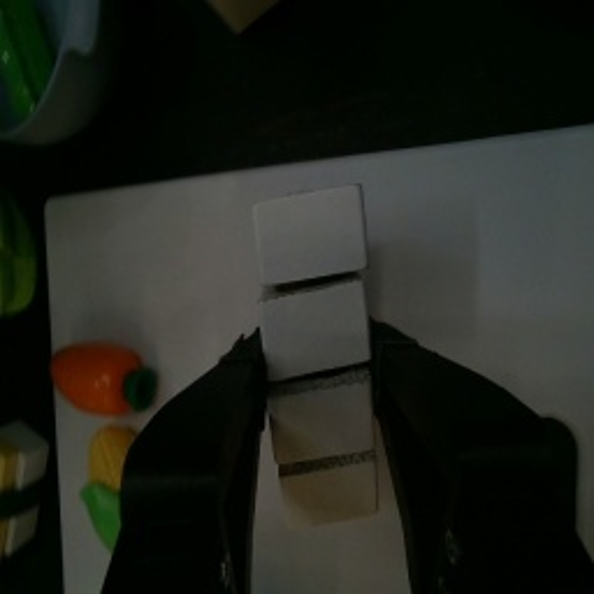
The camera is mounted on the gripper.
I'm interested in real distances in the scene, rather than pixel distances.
Work out how far the spot at pixel <3, 432> is from the spot at pixel <469, 128>.
14.0in
Need depth of the spot at pixel <3, 432> from the camera.
11.0in
please estimate depth for the spot at pixel <548, 247>
6.1in
Depth estimate for the spot at pixel <377, 184>, please.
7.1in
How far does the camera sit from the spot at pixel <567, 270>?
6.0in
Tell me the distance from the viewpoint to the spot at pixel <418, 330>.
7.0in
